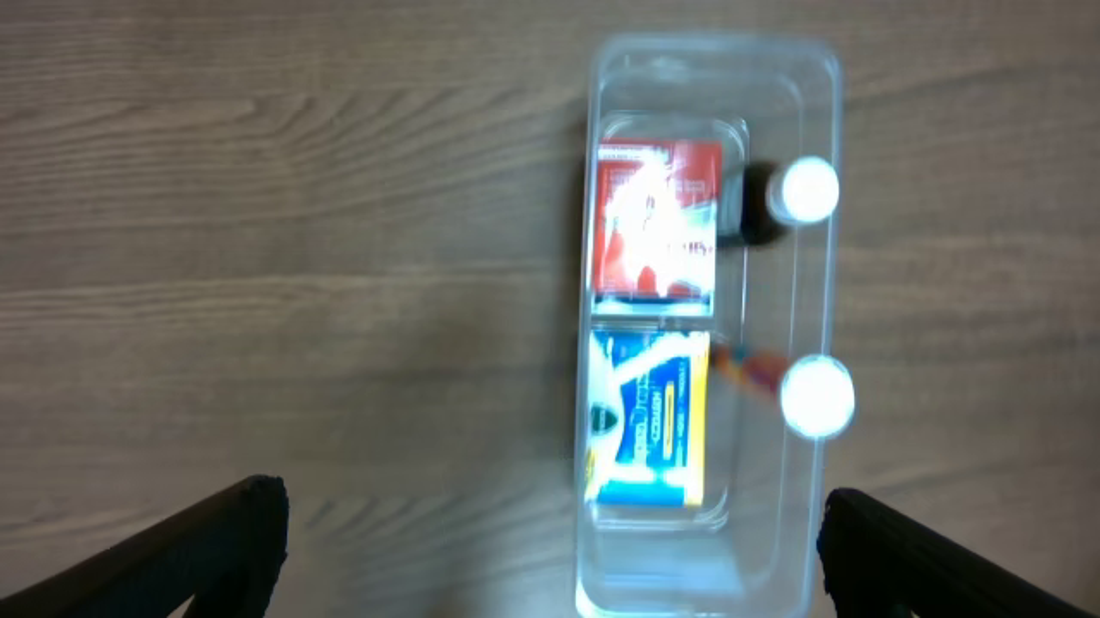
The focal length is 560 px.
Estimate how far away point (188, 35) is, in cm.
37.6
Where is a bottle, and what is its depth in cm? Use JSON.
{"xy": [777, 198], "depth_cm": 28.2}
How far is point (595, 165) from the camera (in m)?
0.307
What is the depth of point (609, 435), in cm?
36.1
